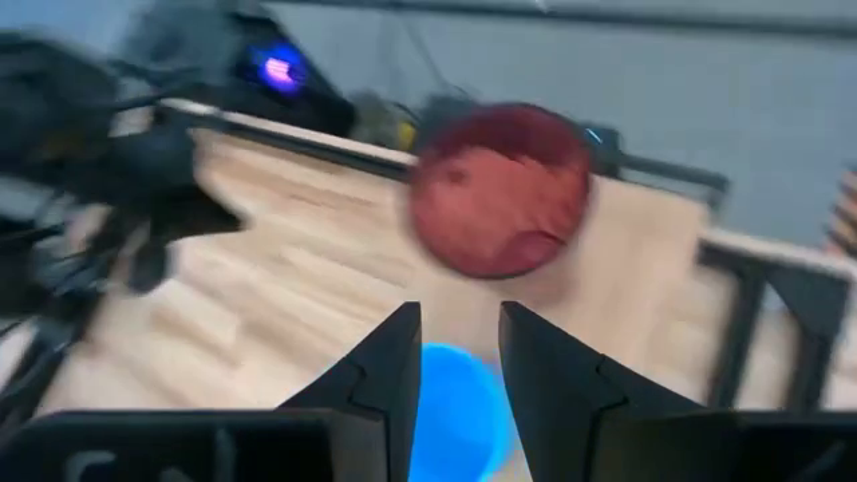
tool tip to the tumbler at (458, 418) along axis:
97 millimetres
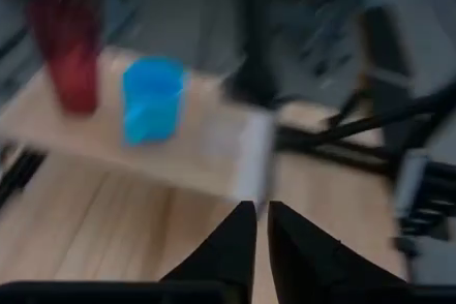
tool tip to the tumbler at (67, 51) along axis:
338 millimetres
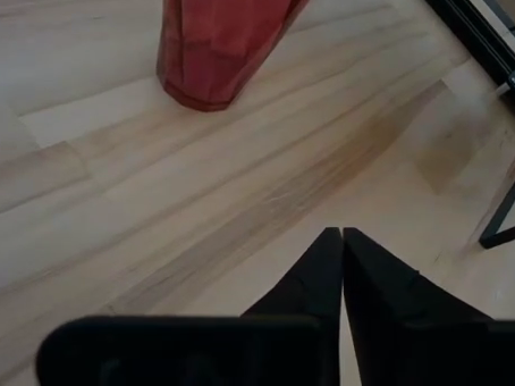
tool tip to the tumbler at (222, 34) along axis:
129 millimetres
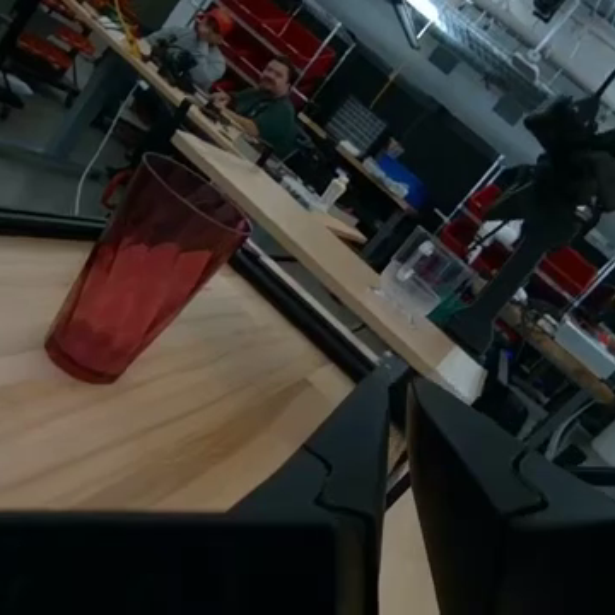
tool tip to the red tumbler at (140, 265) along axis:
267 millimetres
